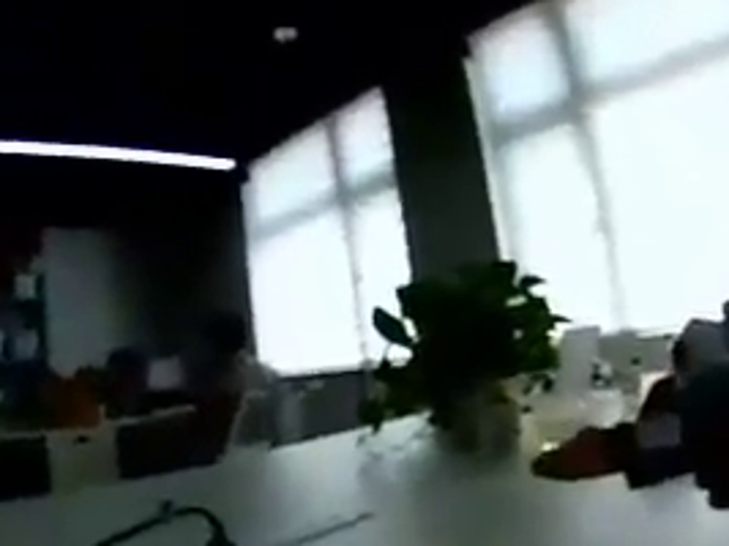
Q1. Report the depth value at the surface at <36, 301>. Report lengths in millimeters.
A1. 4359 mm

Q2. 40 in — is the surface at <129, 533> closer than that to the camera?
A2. Yes

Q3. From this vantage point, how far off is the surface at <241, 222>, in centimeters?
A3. 470.9 cm

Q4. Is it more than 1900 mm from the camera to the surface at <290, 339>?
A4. Yes

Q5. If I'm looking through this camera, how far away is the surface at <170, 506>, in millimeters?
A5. 510 mm

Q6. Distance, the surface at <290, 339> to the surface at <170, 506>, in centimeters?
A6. 373.1 cm

